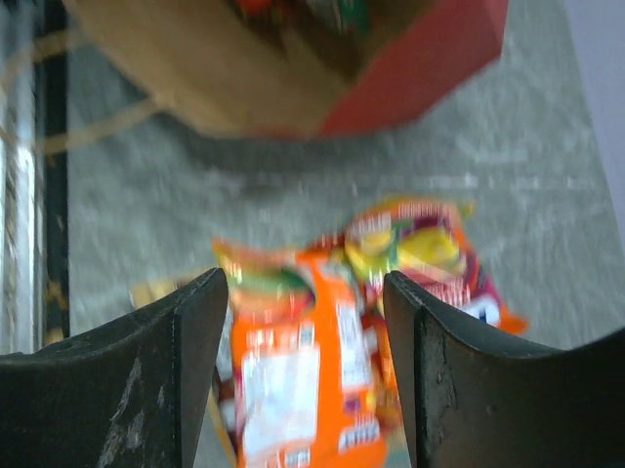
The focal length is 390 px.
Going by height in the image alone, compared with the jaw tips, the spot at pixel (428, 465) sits lower.
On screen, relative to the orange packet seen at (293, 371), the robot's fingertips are higher.
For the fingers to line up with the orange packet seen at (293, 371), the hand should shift 1.4cm left.
